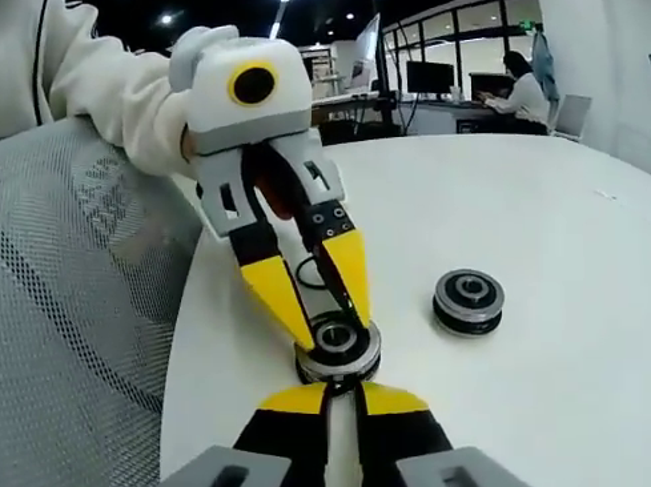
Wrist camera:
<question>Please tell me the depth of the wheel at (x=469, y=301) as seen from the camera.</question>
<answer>About 5.3 inches.</answer>
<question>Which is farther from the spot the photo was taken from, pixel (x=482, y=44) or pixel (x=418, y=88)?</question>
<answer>Pixel (x=482, y=44).</answer>
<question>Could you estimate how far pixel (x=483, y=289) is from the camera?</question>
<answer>About 5.4 inches.</answer>
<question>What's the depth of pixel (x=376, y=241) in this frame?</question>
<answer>About 9.2 inches.</answer>
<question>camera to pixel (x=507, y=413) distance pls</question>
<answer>About 3.5 inches.</answer>
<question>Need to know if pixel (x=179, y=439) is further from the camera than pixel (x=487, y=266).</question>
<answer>No.</answer>
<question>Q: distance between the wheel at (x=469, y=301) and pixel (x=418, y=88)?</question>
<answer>About 108.5 inches.</answer>
